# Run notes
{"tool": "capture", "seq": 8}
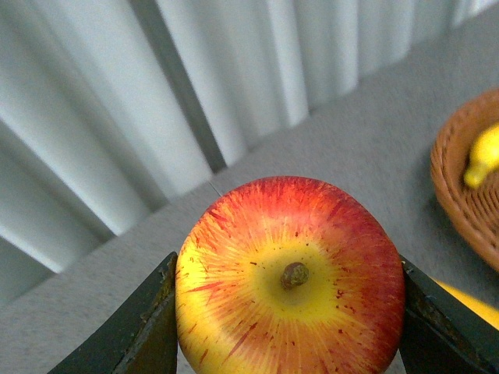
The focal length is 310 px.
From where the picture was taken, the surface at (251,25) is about 37.6 centimeters away.
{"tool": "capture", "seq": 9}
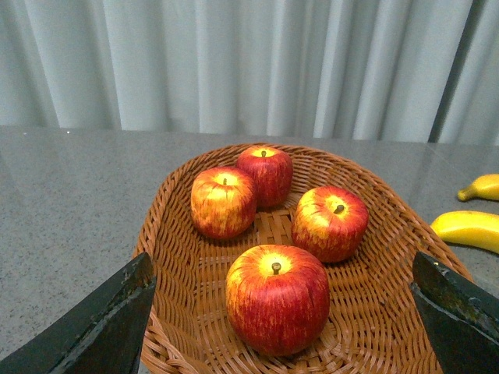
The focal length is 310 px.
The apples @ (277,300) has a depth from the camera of 19.0 centimeters.
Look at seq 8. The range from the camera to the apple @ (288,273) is 7.8 centimeters.
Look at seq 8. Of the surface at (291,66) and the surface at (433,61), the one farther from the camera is the surface at (433,61).
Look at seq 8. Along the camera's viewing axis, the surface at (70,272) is 38.4 centimeters out.
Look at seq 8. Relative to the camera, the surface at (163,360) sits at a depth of 7.5 centimeters.
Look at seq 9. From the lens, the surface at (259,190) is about 34.5 centimeters away.
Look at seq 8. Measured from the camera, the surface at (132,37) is 29.5 centimeters away.
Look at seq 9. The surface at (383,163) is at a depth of 54.7 centimeters.
